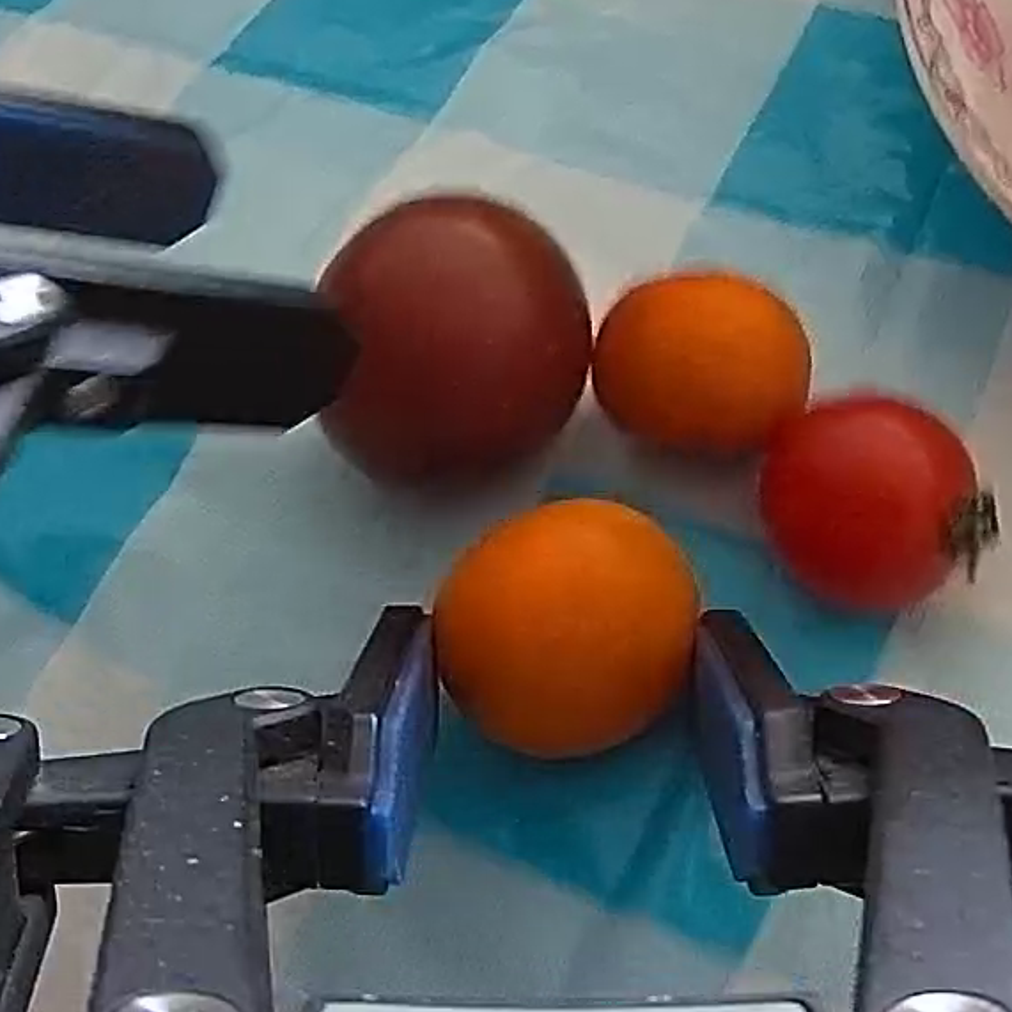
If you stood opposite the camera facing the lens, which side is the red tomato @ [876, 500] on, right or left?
Left.

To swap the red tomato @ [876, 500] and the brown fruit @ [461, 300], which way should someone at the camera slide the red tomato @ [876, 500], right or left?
Left.

